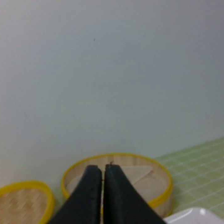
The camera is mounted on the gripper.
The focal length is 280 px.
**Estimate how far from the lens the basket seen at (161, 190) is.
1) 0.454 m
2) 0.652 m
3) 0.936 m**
2) 0.652 m

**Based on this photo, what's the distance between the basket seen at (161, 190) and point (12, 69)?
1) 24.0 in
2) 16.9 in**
2) 16.9 in

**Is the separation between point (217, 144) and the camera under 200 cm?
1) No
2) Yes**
2) Yes

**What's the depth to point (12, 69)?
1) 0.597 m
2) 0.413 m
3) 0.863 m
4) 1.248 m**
1) 0.597 m

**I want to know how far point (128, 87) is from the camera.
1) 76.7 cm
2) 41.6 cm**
1) 76.7 cm

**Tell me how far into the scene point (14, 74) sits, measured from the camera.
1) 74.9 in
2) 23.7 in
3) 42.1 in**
2) 23.7 in

